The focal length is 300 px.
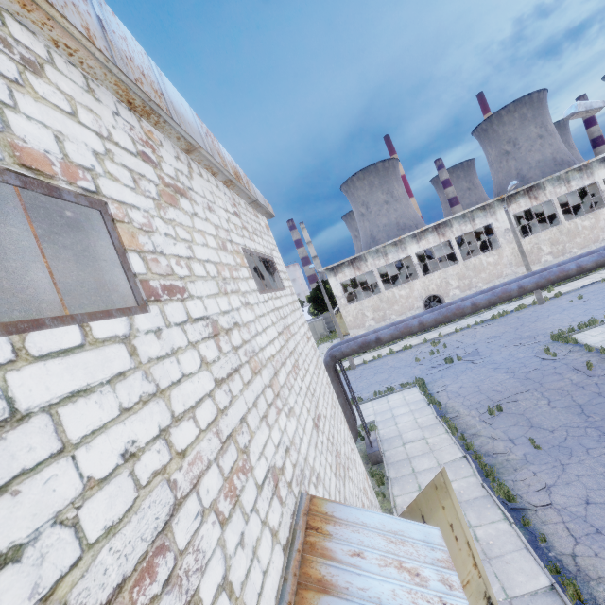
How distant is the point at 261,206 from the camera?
905cm

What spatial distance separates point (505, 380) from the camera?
1600 cm

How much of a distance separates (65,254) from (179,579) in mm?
8303

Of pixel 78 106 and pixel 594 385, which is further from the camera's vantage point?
pixel 594 385

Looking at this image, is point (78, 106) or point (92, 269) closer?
point (78, 106)

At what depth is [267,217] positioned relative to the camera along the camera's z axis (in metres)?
10.4

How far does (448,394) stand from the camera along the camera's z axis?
16.8m

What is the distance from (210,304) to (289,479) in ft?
8.63

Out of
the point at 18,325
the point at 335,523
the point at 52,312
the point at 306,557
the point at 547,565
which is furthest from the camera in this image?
the point at 52,312

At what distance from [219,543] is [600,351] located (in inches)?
784

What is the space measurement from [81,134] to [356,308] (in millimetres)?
30604

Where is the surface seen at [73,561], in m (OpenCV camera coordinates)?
(-1.10, 1.24, 1.45)

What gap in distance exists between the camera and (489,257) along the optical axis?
30125mm

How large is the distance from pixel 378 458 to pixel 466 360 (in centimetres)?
1071

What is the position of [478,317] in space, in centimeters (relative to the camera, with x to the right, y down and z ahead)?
(1699, 141, 2916)

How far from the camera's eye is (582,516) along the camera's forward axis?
7.92 metres

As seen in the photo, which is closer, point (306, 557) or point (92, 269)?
point (306, 557)

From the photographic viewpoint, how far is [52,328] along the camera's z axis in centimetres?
180

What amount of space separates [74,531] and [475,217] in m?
35.2

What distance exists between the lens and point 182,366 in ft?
9.30

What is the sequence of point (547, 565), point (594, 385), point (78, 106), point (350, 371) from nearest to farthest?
point (78, 106)
point (547, 565)
point (594, 385)
point (350, 371)

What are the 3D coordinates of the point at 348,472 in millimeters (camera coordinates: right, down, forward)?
(1185, 4387, 7820)

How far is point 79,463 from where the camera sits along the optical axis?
64.6 inches
